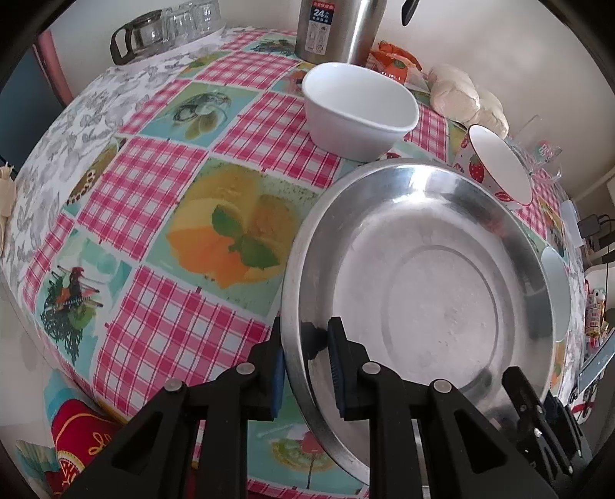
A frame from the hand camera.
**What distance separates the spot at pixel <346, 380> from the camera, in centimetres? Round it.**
Its depth is about 7 cm.

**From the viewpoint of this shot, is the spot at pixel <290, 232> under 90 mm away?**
no

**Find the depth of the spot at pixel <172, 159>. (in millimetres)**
195 mm, roughly.

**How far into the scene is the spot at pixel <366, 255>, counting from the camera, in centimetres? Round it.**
15 cm, roughly.

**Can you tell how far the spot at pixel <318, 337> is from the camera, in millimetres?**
120 mm, roughly.

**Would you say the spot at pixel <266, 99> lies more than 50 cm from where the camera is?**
no

